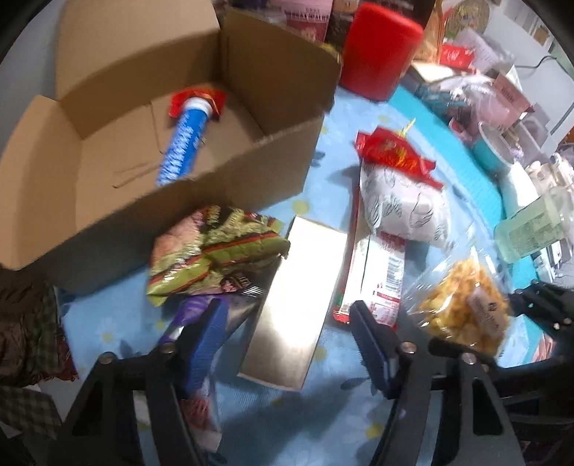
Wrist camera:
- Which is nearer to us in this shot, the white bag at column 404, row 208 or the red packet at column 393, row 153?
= white bag
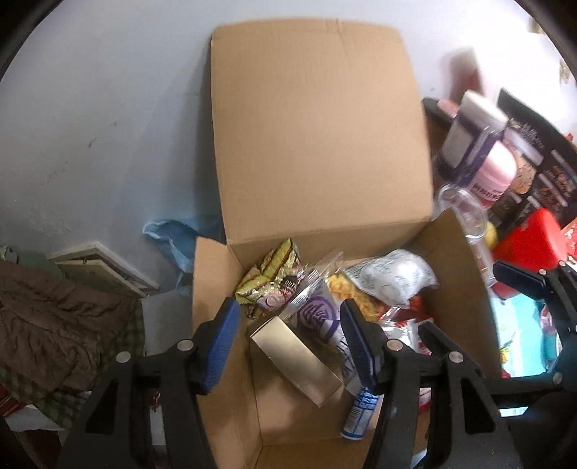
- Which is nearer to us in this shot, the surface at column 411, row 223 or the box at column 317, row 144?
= box at column 317, row 144
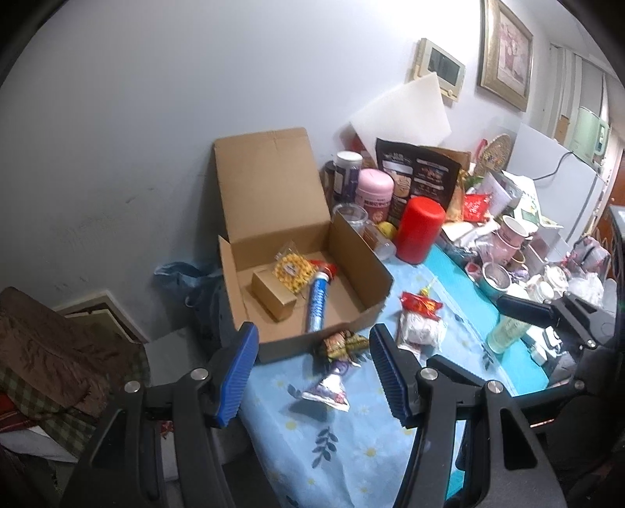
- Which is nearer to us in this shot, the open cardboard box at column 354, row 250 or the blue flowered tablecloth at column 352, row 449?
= blue flowered tablecloth
